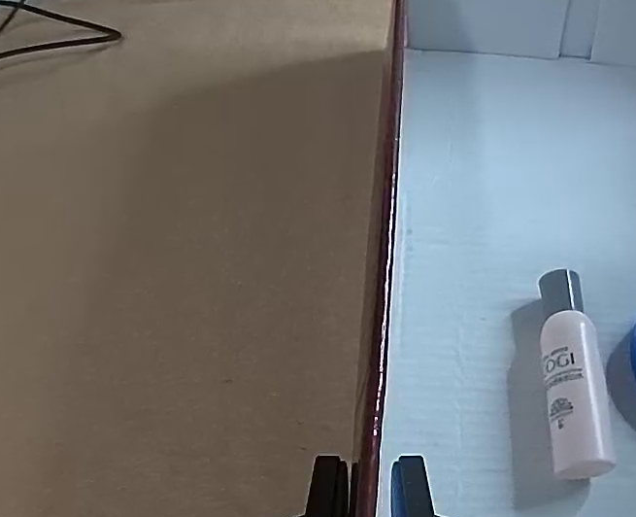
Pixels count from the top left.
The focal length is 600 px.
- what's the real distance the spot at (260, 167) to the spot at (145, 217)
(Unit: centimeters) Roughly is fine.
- 6 cm
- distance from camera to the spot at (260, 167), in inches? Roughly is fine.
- 10 in
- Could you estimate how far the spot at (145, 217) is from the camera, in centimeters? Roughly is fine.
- 26 cm
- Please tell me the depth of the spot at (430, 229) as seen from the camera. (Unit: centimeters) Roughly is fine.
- 23 cm
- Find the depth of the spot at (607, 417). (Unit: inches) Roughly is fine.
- 7 in
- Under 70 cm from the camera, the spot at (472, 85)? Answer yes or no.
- Yes
